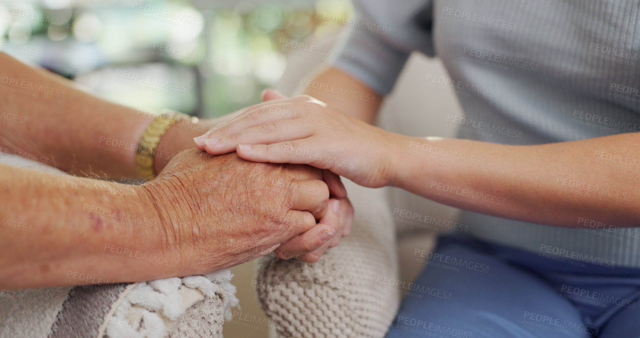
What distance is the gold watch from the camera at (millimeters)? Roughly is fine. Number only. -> 391
